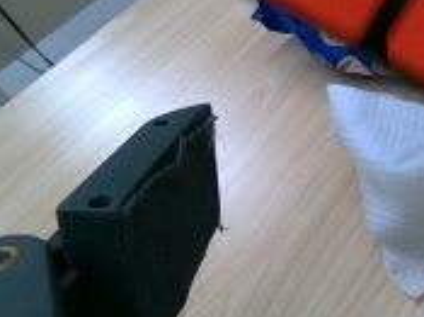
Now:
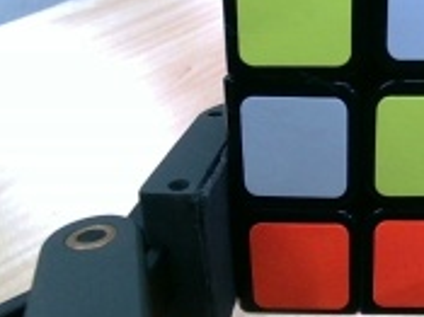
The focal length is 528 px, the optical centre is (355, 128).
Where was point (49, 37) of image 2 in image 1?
[64, 89]
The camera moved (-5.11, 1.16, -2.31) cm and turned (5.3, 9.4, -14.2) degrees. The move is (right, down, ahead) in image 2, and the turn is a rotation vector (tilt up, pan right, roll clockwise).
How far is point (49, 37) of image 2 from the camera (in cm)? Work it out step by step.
In image 1: (64, 89)
Lens distortion: small
With the camera's turn undone = (64, 89) rotated by (-5.3, -9.4, 14.2) degrees = (-42, 47)
Disparity in x = -42 - 49 = -91 px
Pixels from centre = -42 - 355 = -397 px
Depth = (focal length · move right - pixels from centre · move ahead) / disparity = (528 · (-5.11) - (-397) · (-2.31)) / (-91) = (-2698.08 - 917.07) / (-91) = -3615.15 / (-91) = 39.7 cm
